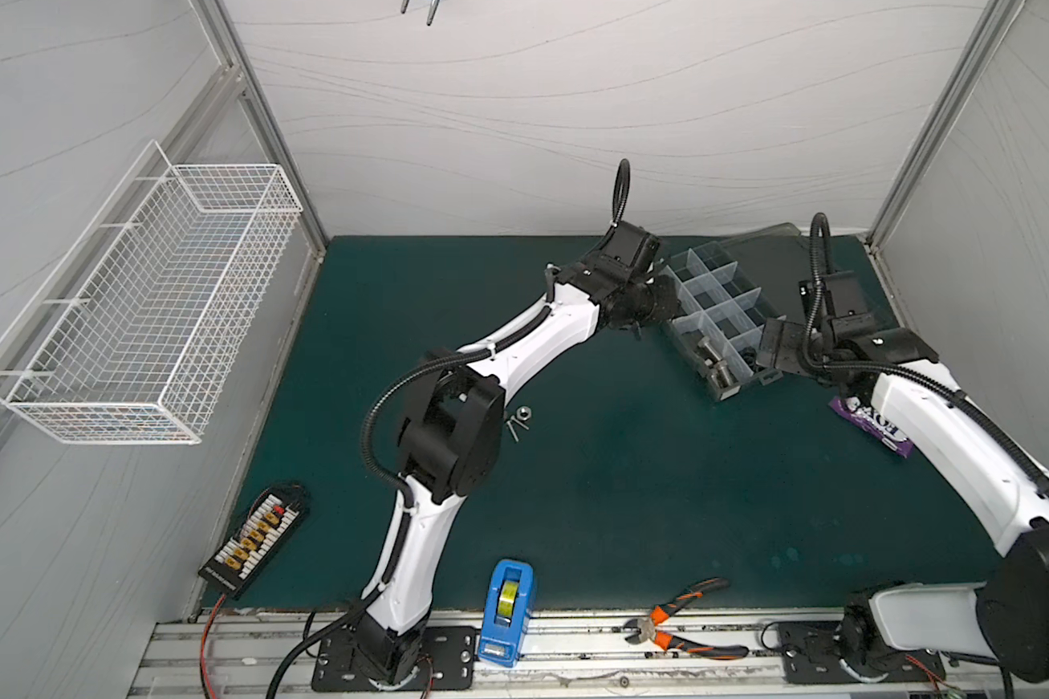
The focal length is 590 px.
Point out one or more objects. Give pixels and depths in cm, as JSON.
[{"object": "screwdriver bit set case", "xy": [278, 508], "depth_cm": 86.2}]
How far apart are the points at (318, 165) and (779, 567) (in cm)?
104.6
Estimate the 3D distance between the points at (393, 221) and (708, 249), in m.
0.661
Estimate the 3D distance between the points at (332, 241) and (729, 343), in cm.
85.2
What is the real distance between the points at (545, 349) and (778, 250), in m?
0.769
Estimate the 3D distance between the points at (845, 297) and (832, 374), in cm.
9.3
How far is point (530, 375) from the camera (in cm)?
62.6
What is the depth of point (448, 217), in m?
1.234
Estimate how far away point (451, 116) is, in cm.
105.5
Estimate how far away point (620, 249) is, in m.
0.753
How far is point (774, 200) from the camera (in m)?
1.218
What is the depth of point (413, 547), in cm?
59.8
